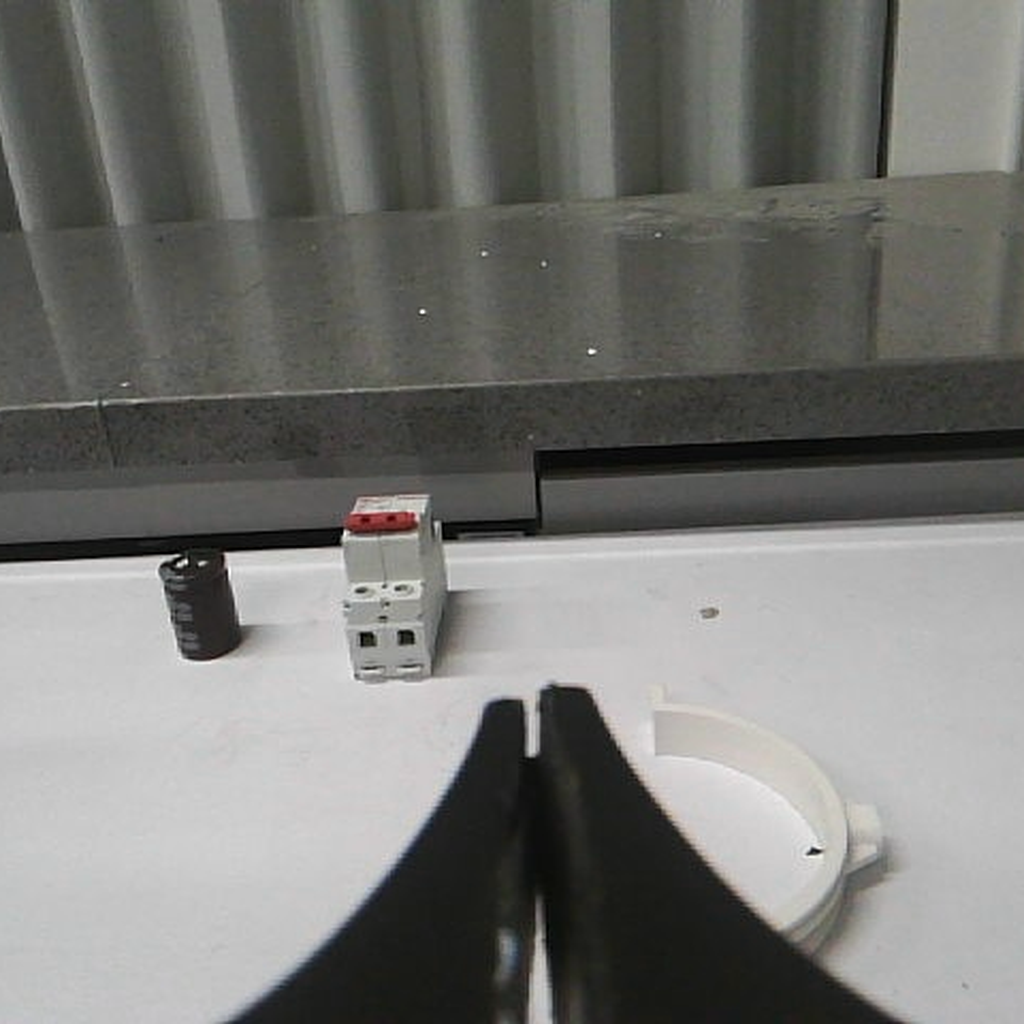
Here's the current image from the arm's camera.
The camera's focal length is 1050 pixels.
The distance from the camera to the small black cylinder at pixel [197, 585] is 19 in.
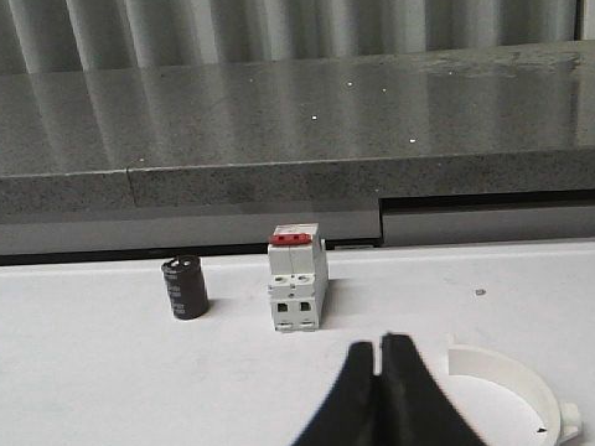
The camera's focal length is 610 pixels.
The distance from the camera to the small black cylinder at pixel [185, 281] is 19 in.
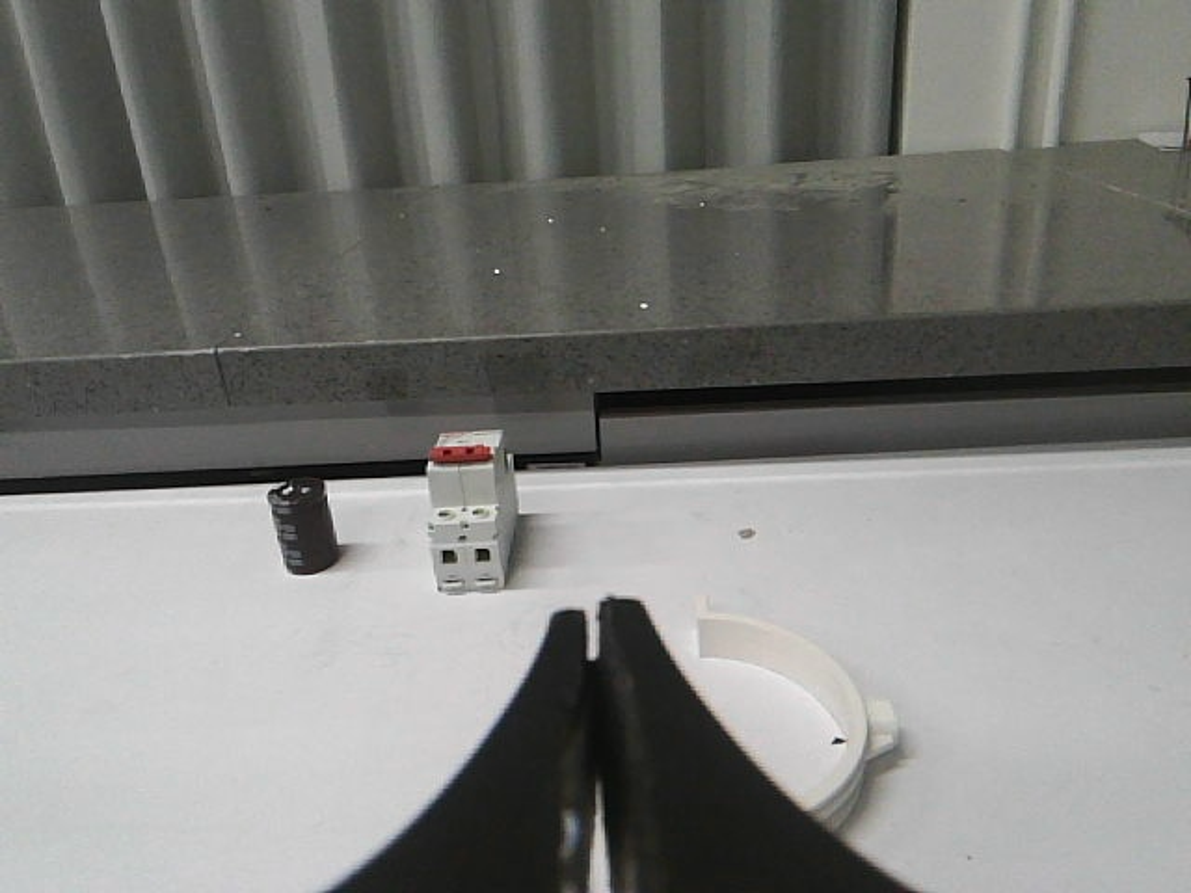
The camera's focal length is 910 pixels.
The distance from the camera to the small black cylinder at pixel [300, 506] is 19 in.
